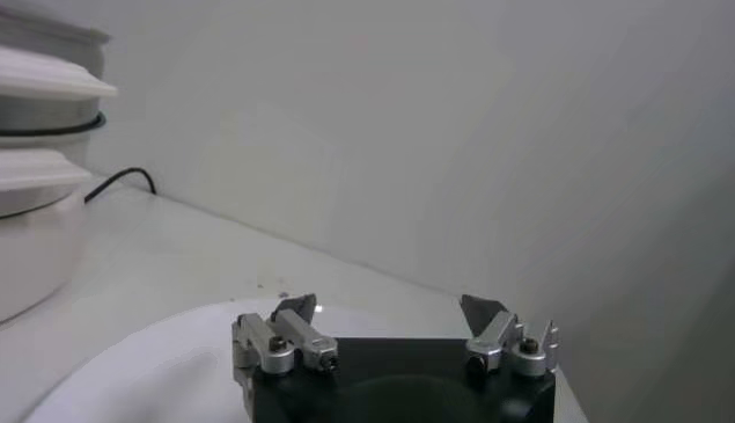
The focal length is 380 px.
[request] Please estimate how far the white plate @ (x=137, y=376) lies from the spot at pixel (x=486, y=367). (Unit: millimeters) Reply in plain English.
[reply] Close to 226 millimeters.
[request] At what distance from the camera does the white plate @ (x=137, y=376) appear in millimeters? Reply in plain English.
[reply] I'd estimate 247 millimeters.
[request] Quick one: the spot at pixel (x=352, y=240) or the spot at pixel (x=63, y=176), which is farther out from the camera? Reply in plain English.
[reply] It's the spot at pixel (x=352, y=240).
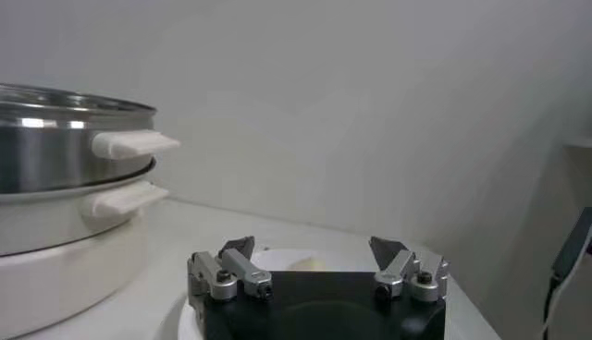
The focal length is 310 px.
[request] Please estimate how far the spot at pixel (x=508, y=58) lies from the plate @ (x=287, y=259). (Unit: millimeters) Reply in plain English.
[reply] Close to 567 millimeters.
[request] At what distance from the camera does the plate @ (x=287, y=259) appear in millimeters? Reply in plain English.
[reply] I'd estimate 463 millimeters.
[request] Quick one: the spot at pixel (x=508, y=58) or the spot at pixel (x=120, y=175), which is farther out from the camera? Reply in plain English.
[reply] It's the spot at pixel (x=508, y=58).
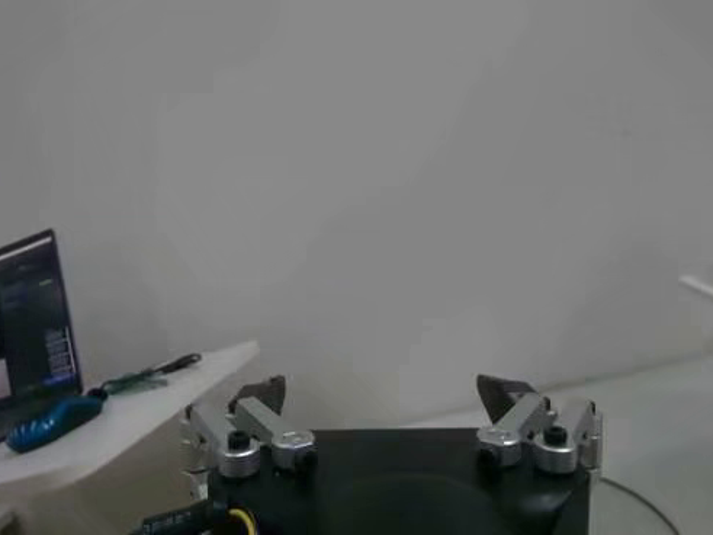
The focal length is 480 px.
[request] Please estimate how far the spot at pixel (x=697, y=198) lies from the spot at pixel (x=484, y=28). (Unit: millimeters) Reply in plain English.
[reply] Close to 375 millimeters.
[request] At what distance from the camera does the spot at pixel (x=697, y=198) appear in millimeters? Reply in plain English.
[reply] I'd estimate 648 millimeters.
[request] Quick one: the spot at pixel (x=484, y=28) or the spot at pixel (x=93, y=256), which is farther out from the camera? Reply in plain English.
[reply] It's the spot at pixel (x=93, y=256).
